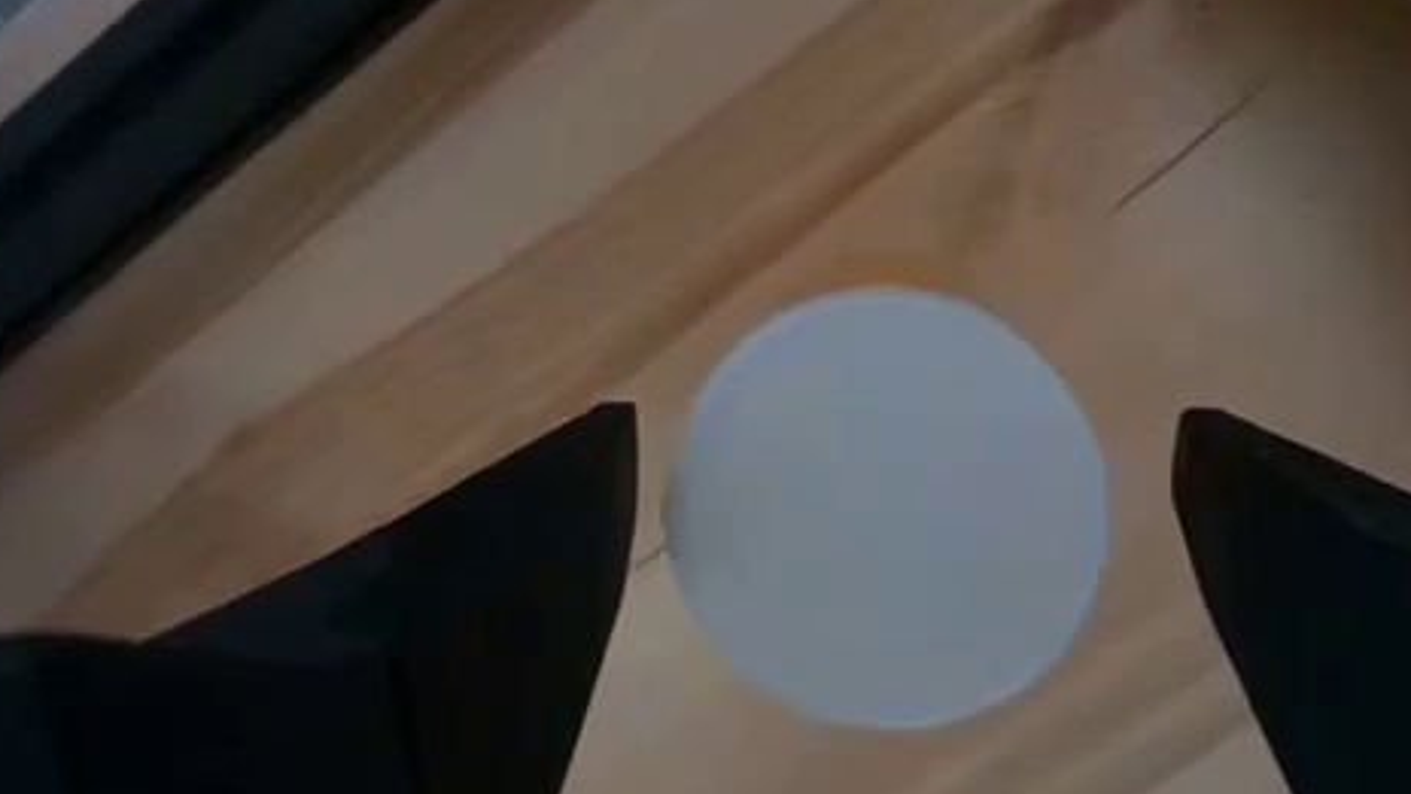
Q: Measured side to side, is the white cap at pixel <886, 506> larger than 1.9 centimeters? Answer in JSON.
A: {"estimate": true}
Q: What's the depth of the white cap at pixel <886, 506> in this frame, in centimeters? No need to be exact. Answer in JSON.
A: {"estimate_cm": 10}
